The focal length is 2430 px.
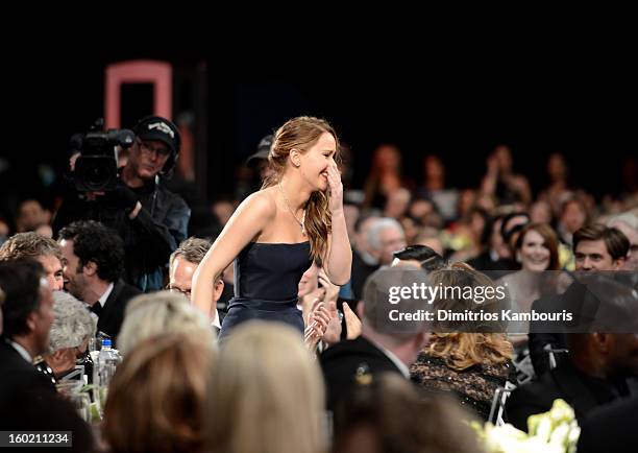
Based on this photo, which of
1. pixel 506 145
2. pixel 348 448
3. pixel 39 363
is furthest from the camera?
pixel 506 145

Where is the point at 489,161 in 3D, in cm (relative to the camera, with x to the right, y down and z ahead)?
(181, -69, 2575)

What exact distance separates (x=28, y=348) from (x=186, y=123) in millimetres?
17063

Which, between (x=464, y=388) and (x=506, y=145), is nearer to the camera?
(x=464, y=388)

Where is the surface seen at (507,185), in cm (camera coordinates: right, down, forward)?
(181, -40, 2341)

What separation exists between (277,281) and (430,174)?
15.5 meters

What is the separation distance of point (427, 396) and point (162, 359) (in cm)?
63

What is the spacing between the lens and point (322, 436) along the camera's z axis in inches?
222

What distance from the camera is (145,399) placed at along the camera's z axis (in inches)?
222

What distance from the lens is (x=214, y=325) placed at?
10.1m

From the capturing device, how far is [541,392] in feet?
26.9

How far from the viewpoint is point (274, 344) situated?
16.9ft

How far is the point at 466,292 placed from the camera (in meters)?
9.12

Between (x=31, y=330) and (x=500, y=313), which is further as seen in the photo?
(x=500, y=313)

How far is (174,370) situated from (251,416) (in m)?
0.68

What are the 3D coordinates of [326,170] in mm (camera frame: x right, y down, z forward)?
(30, -212, 9203)

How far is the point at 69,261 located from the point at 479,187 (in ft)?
52.6

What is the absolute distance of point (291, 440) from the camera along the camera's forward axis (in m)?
5.07

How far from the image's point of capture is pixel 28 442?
21.2 feet

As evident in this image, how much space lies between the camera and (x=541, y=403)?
8.17m

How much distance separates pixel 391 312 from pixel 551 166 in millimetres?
17267

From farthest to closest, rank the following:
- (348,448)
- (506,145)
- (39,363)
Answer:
1. (506,145)
2. (39,363)
3. (348,448)
